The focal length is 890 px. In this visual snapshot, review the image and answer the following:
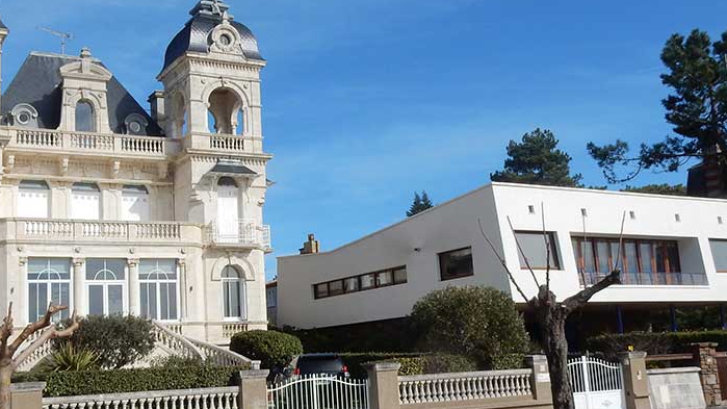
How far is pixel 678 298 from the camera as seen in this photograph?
125 feet

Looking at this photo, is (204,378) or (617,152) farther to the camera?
(617,152)

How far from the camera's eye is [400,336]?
121 feet

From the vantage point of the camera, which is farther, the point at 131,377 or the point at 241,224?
the point at 241,224

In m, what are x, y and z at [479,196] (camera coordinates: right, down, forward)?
(4.42, -0.32, 34.25)

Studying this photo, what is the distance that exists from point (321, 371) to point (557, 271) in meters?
13.6

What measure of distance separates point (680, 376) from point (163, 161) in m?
21.7

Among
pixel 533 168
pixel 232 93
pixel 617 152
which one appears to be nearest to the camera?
pixel 232 93

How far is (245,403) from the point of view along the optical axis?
17248 millimetres

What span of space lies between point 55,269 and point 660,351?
21.1 m

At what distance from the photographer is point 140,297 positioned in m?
33.0

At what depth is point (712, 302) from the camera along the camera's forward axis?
39.2 metres

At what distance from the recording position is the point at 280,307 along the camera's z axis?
47.9 m

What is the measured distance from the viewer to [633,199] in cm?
3735

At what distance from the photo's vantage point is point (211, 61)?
36870 millimetres

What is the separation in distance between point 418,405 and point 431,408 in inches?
13.0

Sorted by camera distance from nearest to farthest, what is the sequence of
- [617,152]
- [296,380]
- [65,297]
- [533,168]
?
[296,380] < [65,297] < [617,152] < [533,168]

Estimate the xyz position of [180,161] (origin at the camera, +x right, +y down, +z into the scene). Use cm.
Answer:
(-761, -177, 3646)

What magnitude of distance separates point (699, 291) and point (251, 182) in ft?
64.1

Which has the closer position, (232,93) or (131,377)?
(131,377)

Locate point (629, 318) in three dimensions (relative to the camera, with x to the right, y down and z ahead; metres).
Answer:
(11.72, 5.06, 40.14)

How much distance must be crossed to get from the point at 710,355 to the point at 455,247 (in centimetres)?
1209

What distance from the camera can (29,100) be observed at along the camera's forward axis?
35806 millimetres
